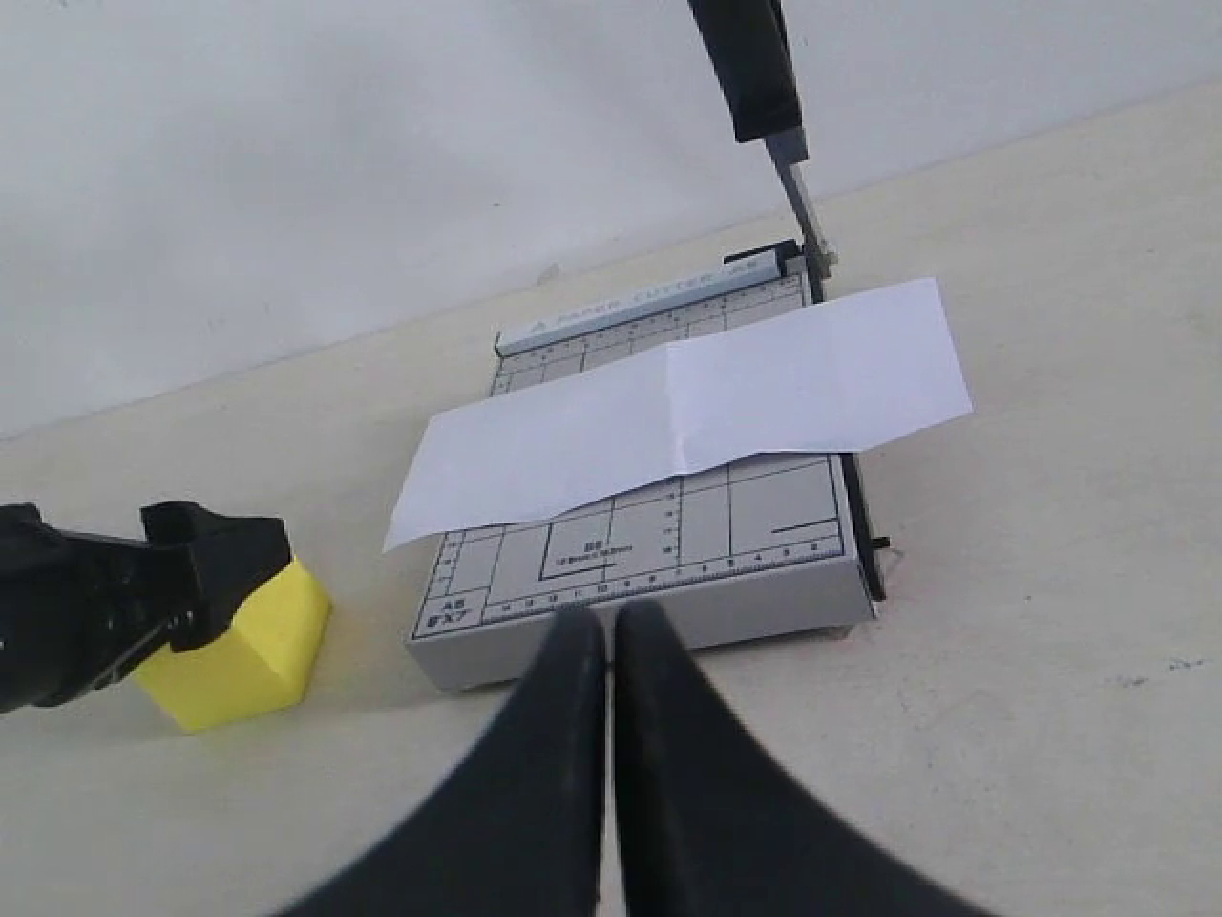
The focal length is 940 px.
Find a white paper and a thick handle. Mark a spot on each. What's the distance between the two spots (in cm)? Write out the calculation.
White paper: at (850, 373), depth ≈ 39.5 cm
Thick handle: at (745, 29), depth ≈ 26.1 cm
Offset across the image ≈ 10.9 cm
Depth offset = 39.5 - 26.1 = 13.4 cm
Straight-line distance = √(offset across the image² + depth offset²) = √(10.9² + 13.4²) = 17.3 cm
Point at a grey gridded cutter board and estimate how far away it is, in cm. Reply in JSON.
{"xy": [745, 545], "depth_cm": 34.0}
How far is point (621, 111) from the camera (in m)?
0.59
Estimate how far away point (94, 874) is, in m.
0.39
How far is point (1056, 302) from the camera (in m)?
0.44
